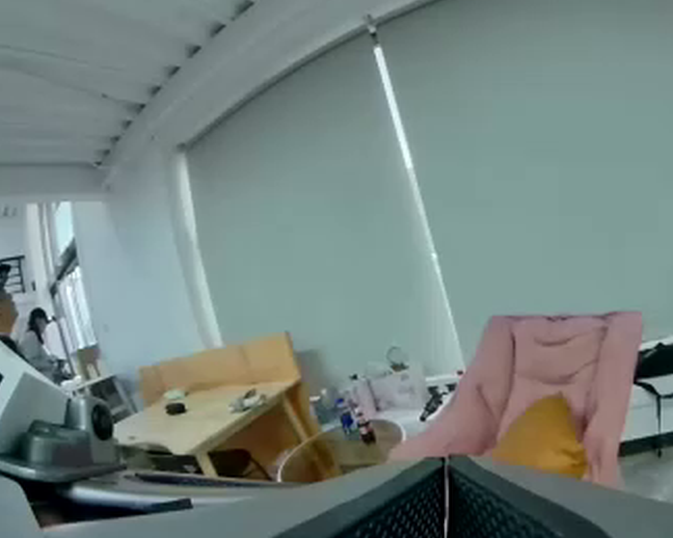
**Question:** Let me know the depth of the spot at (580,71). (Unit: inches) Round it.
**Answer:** 41 in

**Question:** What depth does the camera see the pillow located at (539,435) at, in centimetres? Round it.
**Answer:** 49 cm

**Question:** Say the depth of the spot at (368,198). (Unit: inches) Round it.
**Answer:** 66 in

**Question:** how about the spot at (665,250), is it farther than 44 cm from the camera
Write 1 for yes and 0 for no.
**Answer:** 1

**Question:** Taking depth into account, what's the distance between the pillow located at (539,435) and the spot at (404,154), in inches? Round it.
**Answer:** 56 in

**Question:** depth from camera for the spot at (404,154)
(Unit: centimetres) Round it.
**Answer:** 156 cm

